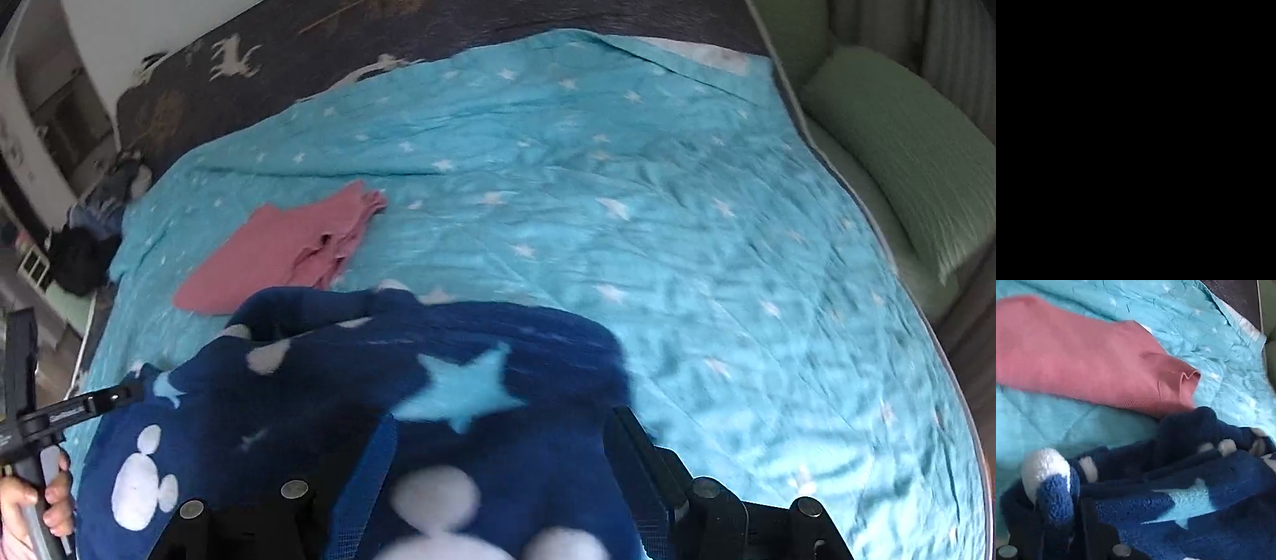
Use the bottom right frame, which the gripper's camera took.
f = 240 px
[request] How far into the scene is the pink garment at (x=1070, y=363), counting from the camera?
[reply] 21 centimeters.
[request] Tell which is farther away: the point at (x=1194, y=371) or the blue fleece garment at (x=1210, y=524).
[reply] The point at (x=1194, y=371).
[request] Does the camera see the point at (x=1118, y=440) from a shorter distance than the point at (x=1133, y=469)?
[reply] No.
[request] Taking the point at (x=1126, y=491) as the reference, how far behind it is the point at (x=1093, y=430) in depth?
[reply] 6 centimeters.
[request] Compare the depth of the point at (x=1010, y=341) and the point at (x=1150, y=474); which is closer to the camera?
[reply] The point at (x=1150, y=474).
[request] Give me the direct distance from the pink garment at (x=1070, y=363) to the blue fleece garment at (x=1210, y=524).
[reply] 18 centimeters.
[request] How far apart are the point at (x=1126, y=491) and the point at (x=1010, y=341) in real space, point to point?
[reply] 17 centimeters.
